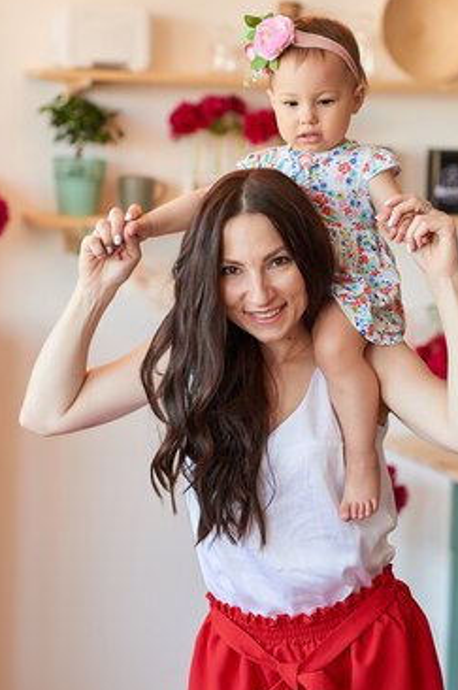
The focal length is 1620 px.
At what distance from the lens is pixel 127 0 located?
4.11 metres

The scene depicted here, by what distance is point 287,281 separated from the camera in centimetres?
214

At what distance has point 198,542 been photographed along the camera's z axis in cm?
222

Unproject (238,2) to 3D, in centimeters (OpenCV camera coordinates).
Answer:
(2, -89, 419)

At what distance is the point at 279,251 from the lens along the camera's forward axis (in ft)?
7.01

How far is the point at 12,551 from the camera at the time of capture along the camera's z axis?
4.21 metres

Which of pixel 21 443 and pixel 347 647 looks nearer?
pixel 347 647

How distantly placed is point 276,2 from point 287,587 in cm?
234

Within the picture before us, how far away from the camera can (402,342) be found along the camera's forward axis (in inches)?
91.8

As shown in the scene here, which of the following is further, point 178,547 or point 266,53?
point 178,547

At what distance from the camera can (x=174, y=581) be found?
14.3 ft

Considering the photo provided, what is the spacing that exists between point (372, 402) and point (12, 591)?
2183 mm

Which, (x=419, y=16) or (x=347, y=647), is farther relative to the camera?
(x=419, y=16)

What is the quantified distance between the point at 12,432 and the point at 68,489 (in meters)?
0.22

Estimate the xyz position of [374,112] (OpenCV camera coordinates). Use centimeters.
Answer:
(39, -62, 432)

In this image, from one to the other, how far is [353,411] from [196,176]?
81.4 inches

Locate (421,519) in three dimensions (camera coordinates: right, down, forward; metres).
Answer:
(0.49, 0.45, 4.14)

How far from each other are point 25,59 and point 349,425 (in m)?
2.11

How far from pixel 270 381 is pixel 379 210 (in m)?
0.31

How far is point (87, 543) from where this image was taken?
4273 mm

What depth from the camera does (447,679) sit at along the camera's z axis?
4.04 meters
